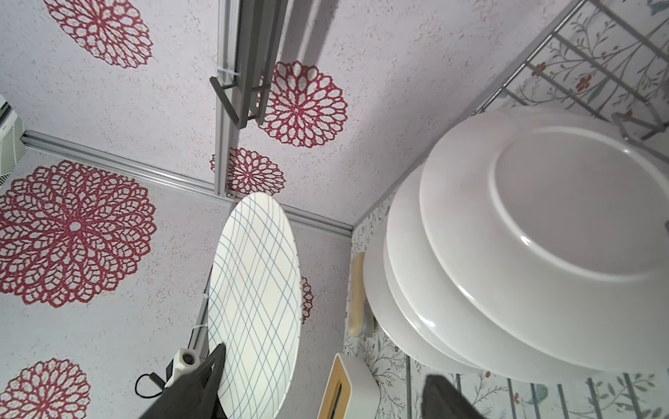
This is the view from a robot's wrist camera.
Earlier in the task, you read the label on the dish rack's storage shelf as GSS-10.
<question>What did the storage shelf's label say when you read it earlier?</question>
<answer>GSS-10</answer>
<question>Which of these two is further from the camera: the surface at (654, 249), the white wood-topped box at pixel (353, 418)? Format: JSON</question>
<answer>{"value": "white wood-topped box at pixel (353, 418)"}</answer>
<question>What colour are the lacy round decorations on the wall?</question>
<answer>Red</answer>
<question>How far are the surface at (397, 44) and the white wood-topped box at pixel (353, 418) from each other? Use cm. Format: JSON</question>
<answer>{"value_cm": 60.8}</answer>
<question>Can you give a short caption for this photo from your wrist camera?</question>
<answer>White dishes in a wire rack beside a checked plate, with lacy floral rounds on the wall behind.</answer>
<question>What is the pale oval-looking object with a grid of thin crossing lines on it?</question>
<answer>A plate, seen at an angle</answer>
